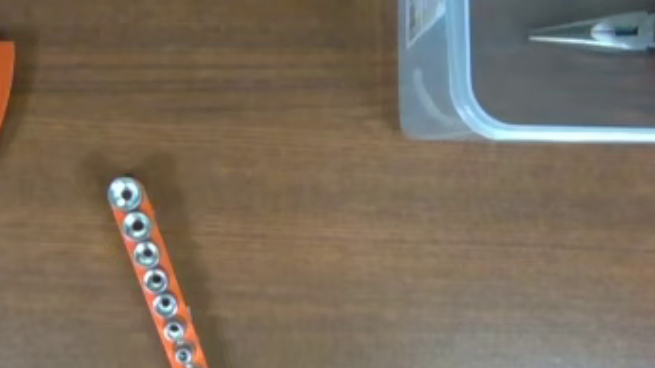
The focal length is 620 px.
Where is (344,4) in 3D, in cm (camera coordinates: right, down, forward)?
(0.7, -9.0, 32.4)

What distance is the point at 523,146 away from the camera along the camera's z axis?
33.9cm

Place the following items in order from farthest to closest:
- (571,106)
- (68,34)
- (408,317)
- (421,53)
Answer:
(571,106)
(408,317)
(68,34)
(421,53)

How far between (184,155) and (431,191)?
5.02 inches

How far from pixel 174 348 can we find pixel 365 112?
15.2 centimetres

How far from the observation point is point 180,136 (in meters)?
0.304

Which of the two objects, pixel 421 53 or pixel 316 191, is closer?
pixel 421 53

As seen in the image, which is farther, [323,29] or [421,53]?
[323,29]

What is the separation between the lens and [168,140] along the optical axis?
30.3 centimetres

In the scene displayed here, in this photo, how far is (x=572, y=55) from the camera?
13.63 inches

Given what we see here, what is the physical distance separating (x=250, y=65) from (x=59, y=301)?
153 millimetres

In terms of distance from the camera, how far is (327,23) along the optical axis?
1.057 ft

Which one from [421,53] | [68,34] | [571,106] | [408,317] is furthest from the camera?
[571,106]

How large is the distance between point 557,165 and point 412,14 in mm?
114

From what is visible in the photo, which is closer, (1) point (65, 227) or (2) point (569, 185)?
(1) point (65, 227)

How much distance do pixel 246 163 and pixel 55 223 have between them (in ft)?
0.330

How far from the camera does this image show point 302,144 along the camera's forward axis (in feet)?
1.037

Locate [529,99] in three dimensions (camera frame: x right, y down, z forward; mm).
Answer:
(101, -42, 340)

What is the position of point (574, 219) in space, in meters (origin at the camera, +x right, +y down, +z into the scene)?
(0.126, 0.020, 0.342)

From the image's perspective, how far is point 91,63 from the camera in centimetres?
29.7

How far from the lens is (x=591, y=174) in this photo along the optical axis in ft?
1.133

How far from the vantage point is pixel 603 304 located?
0.343 m

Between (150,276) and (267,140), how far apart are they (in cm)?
9.0
